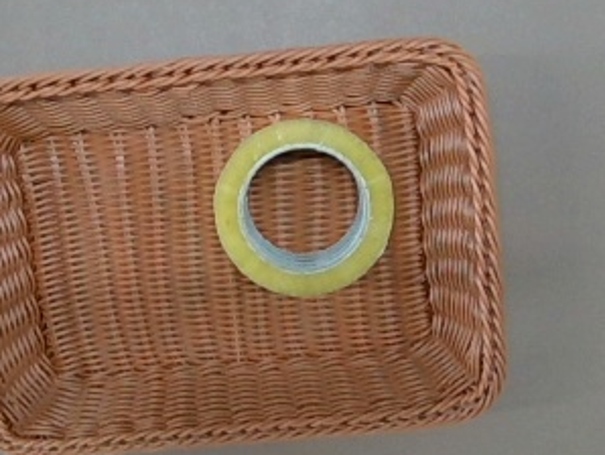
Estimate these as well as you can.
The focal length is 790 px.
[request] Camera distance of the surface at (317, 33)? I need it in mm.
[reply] 534 millimeters
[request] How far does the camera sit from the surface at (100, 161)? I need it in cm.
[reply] 53.3 centimeters
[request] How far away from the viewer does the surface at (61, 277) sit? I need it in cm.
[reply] 54.5 centimeters
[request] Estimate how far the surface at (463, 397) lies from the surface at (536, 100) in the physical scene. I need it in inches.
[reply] 8.1 inches
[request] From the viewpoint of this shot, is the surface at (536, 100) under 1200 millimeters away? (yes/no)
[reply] yes
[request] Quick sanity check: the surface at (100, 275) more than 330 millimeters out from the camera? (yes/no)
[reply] yes
